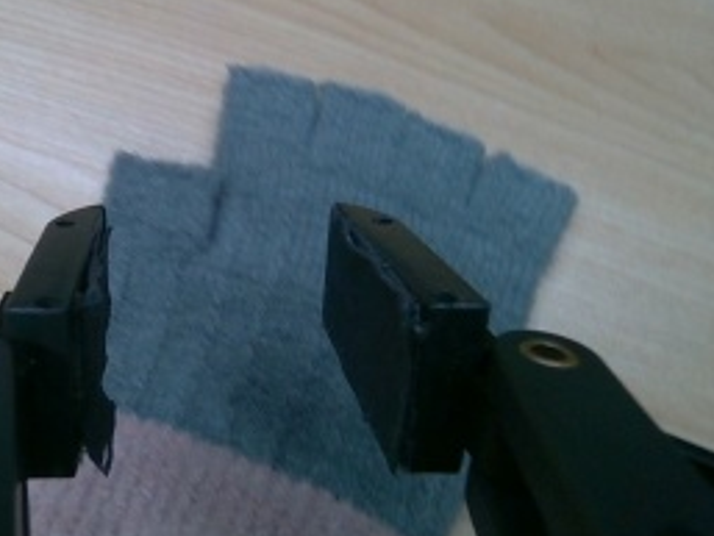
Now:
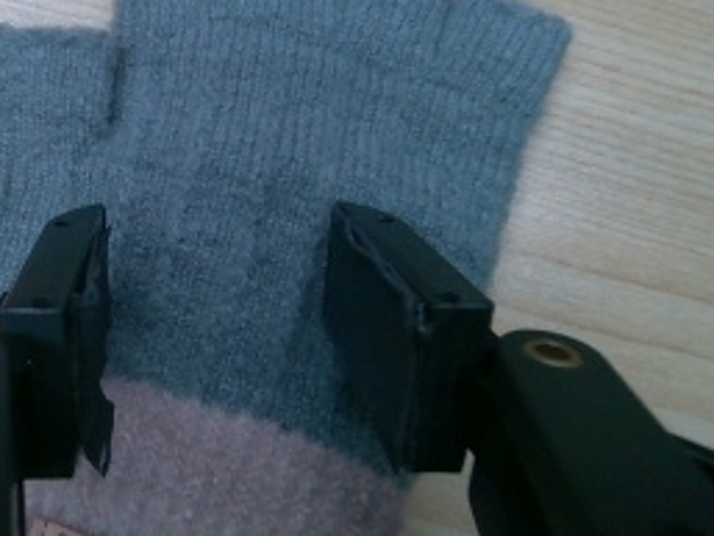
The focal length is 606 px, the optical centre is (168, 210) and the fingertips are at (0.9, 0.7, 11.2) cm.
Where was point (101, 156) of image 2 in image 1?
[200, 265]
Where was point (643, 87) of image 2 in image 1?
[639, 246]
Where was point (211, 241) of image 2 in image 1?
[284, 337]
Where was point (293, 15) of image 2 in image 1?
[354, 167]
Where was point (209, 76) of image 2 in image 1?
[288, 209]
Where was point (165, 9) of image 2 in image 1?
[255, 154]
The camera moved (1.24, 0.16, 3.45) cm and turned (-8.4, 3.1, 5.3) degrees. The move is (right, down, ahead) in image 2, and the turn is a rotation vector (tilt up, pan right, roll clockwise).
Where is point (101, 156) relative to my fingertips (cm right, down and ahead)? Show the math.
Same point in image 1: (200, 265)
Lens distortion: small
With the camera's turn undone = (200, 265) rotated by (8.4, -3.1, -5.3) degrees = (168, 174)
Shift in x = 168 - 101 = 67 px
Pixels from centre = 168 - 168 = 0 px
Depth = (focal length · move right - pixels from centre · move ahead) / shift = (606 · 1.24 - 0 · 3.45) / 67 = (751.44 - 0) / 67 = 751.44 / 67 = 11.2 cm
Right of the camera = (x - centre x) · depth / focal length = (101 - 168) · 11.2 / 606 = -1.2 cm
Down from the camera = (y - centre y) · depth / focal length = (156 - 210) · 11.2 / 606 = -1.0 cm
Offset = (right, down, depth) - fingertips = (-1.2, -1.0, 11.2) - (0.9, 0.7, 11.2) = (-2.1, -1.7, 0.0) cm
Between the fingers? maybe
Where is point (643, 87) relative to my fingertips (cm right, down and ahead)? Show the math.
Same point in image 1: (639, 246)
Lens distortion: small
With the camera's turn undone = (639, 246) rotated by (8.4, -3.1, -5.3) degrees = (589, 117)
Shift in x = 589 - 643 = -54 px
Pixels from centre = 589 - 168 = 421 px
Depth = (focal length · move right - pixels from centre · move ahead) / shift = (606 · 1.24 - 421 · 3.45) / (-54) = (751.44 - 1452.45) / (-54) = -701.01 / (-54) = 13.0 cm
Right of the camera = (x - centre x) · depth / focal length = (643 - 168) · 13.0 / 606 = 10.2 cm
Down from the camera = (y - centre y) · depth / focal length = (87 - 210) · 13.0 / 606 = -2.6 cm
Offset = (right, down, depth) - fingertips = (10.2, -2.6, 13.0) - (0.9, 0.7, 11.2) = (9.3, -3.3, 1.8) cm
Between the fingers? no
